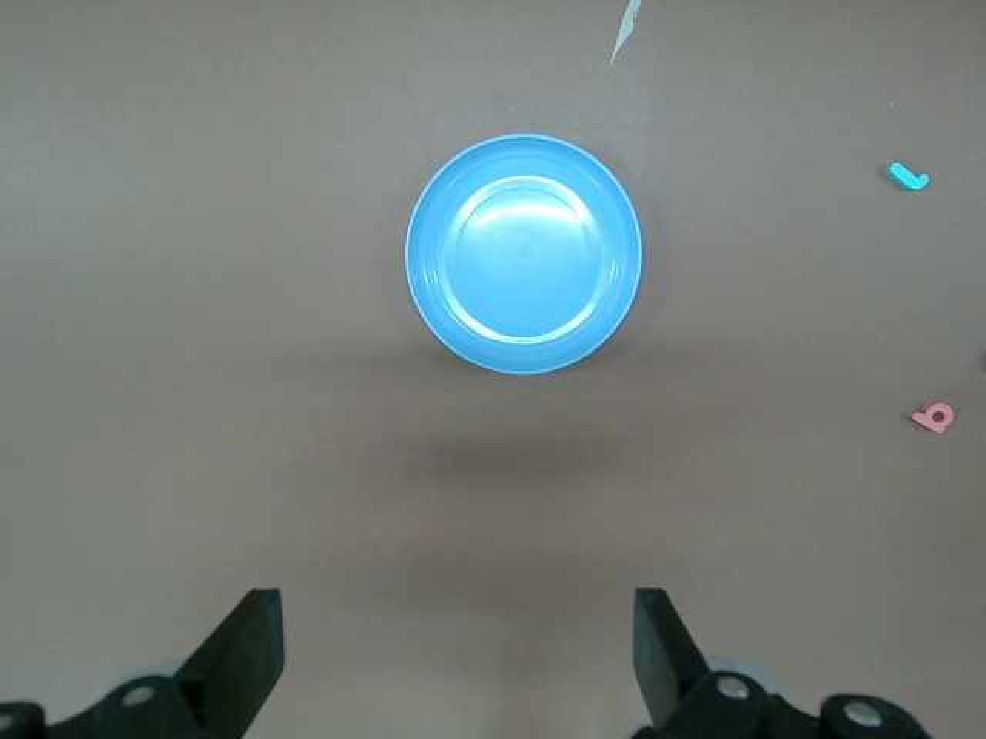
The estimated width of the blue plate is 7.8 inches.
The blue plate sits 20.3 inches from the camera.
